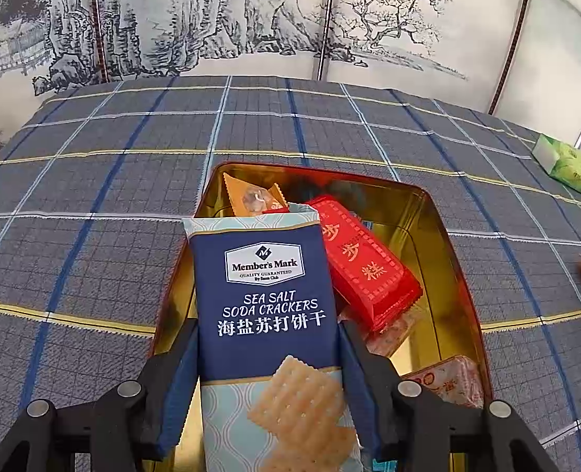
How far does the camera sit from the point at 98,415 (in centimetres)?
5.8

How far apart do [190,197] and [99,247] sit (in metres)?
0.095

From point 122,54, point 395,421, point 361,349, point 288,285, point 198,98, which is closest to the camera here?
point 395,421

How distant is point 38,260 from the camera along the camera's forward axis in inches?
8.40

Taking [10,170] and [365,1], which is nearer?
[10,170]

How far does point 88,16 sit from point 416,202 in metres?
0.714

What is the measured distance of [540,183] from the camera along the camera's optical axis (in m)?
0.427

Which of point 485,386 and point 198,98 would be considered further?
point 198,98

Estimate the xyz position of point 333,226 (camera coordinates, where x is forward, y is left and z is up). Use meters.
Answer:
(0.222, -0.030, 0.007)

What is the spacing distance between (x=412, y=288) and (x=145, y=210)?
22.9cm

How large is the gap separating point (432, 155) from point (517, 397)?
32.7 centimetres

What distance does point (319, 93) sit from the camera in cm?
51.3

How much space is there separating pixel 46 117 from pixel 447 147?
0.652 m

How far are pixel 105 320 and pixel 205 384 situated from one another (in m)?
0.134

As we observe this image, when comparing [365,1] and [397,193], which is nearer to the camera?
[397,193]

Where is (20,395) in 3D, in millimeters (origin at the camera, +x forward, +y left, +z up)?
(136, 176, -105)

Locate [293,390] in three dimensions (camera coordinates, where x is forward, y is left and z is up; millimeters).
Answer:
(101, -2, -52)

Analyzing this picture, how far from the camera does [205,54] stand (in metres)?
0.603

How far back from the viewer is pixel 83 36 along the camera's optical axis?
49.1 cm

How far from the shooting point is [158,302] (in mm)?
208

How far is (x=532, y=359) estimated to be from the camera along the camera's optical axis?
0.202 meters

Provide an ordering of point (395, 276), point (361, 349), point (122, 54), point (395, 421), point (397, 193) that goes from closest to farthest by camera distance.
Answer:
point (395, 421) → point (361, 349) → point (395, 276) → point (397, 193) → point (122, 54)

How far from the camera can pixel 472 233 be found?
0.993 feet
